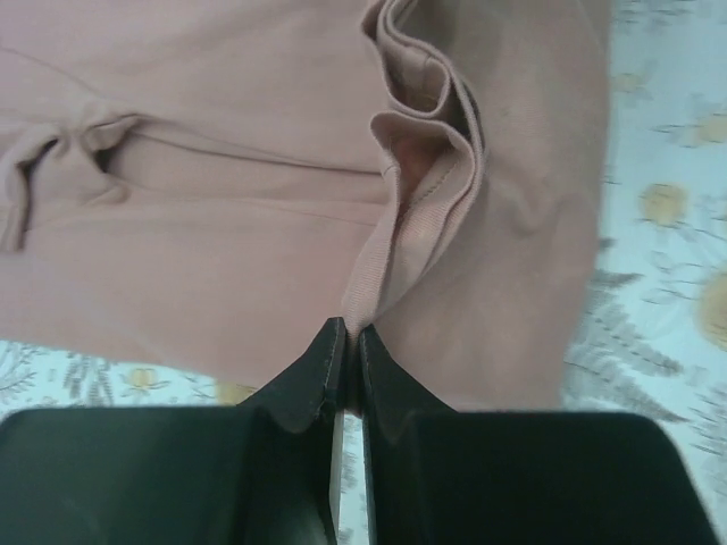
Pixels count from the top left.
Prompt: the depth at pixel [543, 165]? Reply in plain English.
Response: The z-distance from the camera to pixel [543, 165] is 7.3 inches.

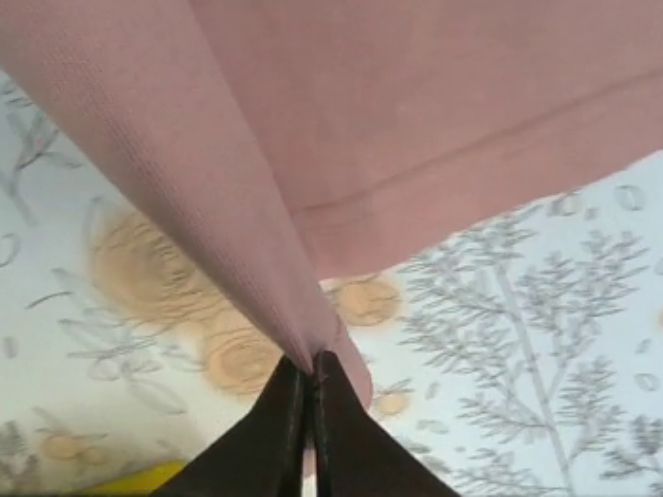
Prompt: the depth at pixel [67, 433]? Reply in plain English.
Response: The z-distance from the camera to pixel [67, 433] is 9.0 inches.

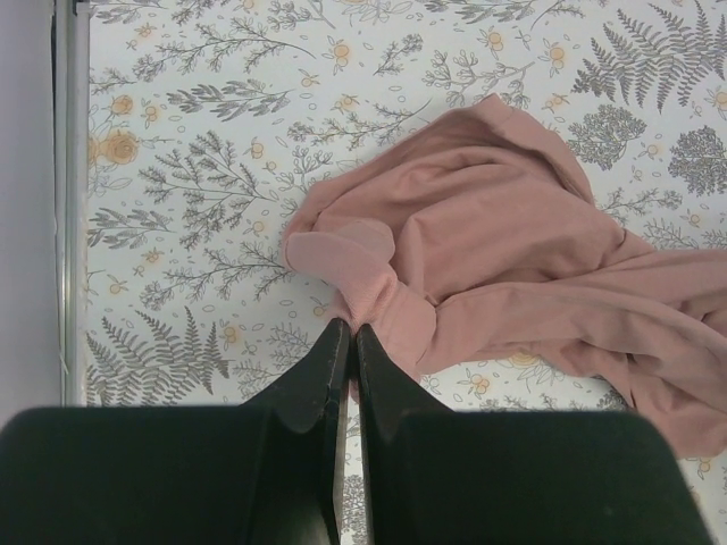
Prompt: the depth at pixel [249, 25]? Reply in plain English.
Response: The z-distance from the camera to pixel [249, 25] is 15.6 inches.

